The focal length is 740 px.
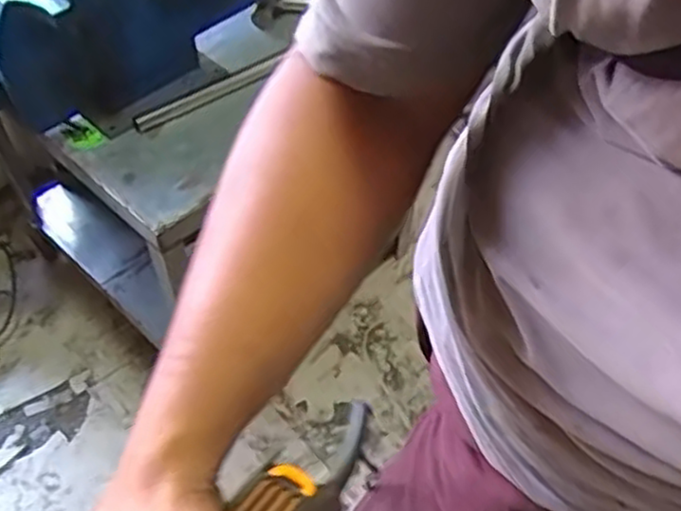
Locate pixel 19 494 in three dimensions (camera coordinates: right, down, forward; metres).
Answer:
(-0.596, 0.446, 1.364)

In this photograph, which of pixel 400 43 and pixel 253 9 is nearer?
pixel 400 43

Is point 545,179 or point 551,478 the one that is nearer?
point 545,179

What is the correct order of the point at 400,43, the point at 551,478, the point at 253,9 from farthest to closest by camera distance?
1. the point at 253,9
2. the point at 551,478
3. the point at 400,43

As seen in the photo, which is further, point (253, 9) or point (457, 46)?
point (253, 9)

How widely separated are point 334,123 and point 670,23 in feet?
0.621

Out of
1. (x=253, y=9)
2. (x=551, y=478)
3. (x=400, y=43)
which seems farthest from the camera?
(x=253, y=9)

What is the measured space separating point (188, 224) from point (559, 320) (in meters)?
0.828

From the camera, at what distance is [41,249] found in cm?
176.6

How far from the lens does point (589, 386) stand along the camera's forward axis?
0.352 m

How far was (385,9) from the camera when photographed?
1.126ft

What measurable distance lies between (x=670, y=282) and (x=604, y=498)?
0.564ft

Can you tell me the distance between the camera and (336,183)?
1.283 feet

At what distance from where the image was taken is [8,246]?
1.747 meters

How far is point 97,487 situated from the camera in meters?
1.363

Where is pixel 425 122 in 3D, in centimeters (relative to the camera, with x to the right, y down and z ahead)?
(4.7, -7.1, 41.5)

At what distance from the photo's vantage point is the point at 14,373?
1545mm

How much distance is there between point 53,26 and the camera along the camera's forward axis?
0.997 metres

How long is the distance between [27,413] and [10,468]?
0.387 ft

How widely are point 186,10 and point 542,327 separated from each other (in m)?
0.984

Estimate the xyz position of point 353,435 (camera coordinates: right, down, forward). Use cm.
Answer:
(0.8, 10.9, 44.1)

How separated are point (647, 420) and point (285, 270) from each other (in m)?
0.189

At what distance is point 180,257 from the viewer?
1135 mm
